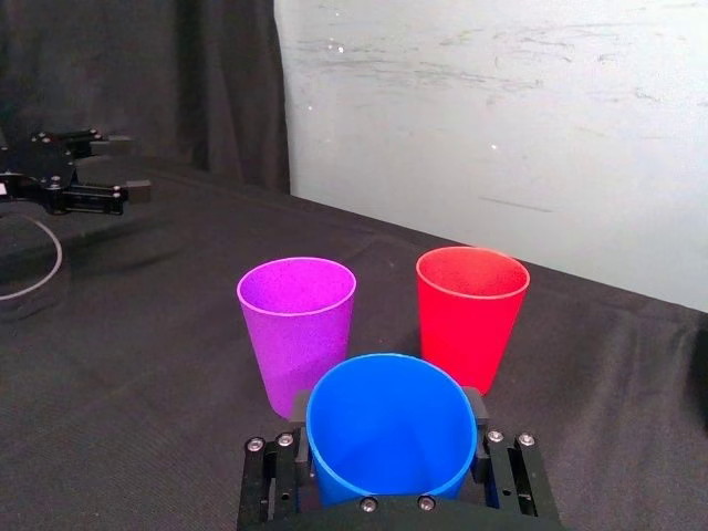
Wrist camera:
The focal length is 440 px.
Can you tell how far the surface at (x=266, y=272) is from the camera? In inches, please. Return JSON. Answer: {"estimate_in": 10.1}
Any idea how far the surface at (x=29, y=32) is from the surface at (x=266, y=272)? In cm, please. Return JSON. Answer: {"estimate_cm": 71.9}
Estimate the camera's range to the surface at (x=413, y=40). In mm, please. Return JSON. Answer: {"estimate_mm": 725}
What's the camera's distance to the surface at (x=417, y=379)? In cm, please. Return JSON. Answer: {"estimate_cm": 17.8}
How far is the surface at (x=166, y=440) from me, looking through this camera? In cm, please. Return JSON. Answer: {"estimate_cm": 24.2}
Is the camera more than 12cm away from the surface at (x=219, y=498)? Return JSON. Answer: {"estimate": true}
